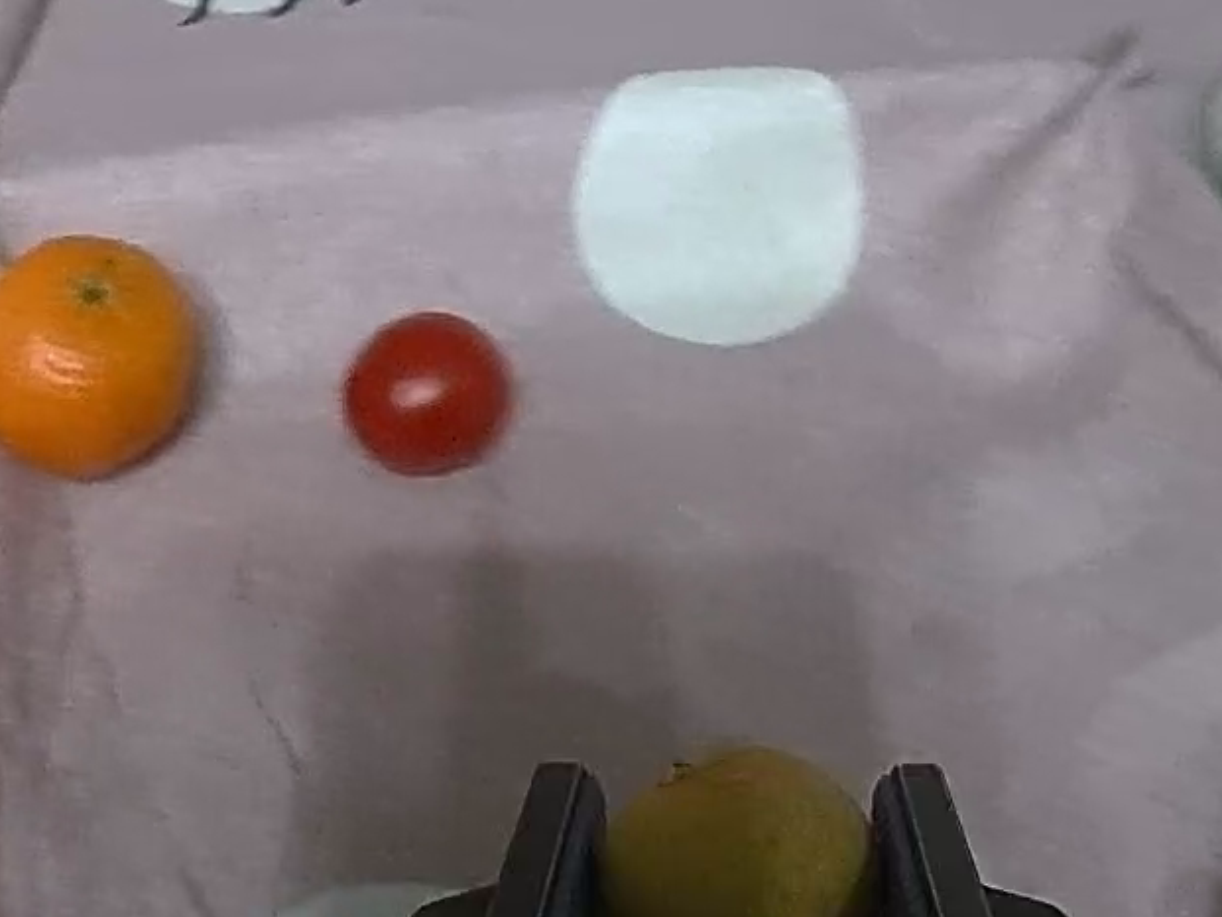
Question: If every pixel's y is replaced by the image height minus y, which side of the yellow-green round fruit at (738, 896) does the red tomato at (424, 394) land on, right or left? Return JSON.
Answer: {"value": "left"}

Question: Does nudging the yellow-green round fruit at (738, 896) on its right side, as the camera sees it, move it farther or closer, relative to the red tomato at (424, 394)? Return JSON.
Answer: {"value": "closer"}

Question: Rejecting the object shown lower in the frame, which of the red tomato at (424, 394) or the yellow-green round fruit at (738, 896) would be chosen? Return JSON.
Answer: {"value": "the red tomato"}

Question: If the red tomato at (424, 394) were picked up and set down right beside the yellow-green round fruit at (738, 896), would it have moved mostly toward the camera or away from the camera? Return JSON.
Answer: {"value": "toward the camera"}

